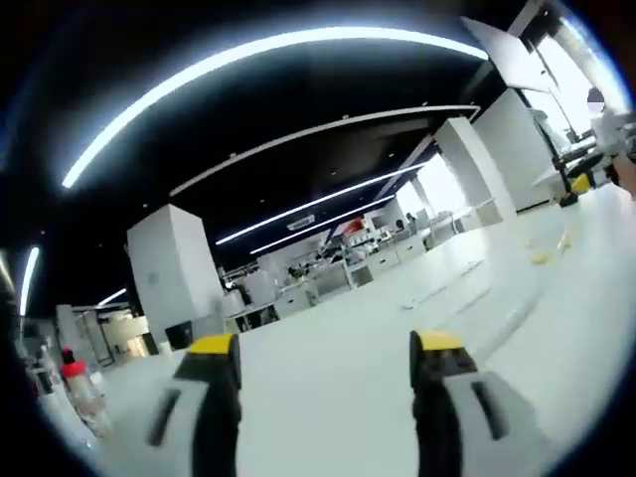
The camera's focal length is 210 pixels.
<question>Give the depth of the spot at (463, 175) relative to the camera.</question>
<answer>3.9 m.</answer>
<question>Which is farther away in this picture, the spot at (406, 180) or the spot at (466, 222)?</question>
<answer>My answer is the spot at (406, 180).</answer>
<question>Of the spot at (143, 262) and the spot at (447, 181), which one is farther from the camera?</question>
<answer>My answer is the spot at (447, 181).</answer>
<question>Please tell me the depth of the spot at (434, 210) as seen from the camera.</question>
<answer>That's 5.4 m.</answer>
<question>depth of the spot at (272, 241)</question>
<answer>Estimated at 5.0 m.</answer>
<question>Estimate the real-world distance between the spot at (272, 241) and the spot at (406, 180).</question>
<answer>About 4.0 m, straight-line.</answer>
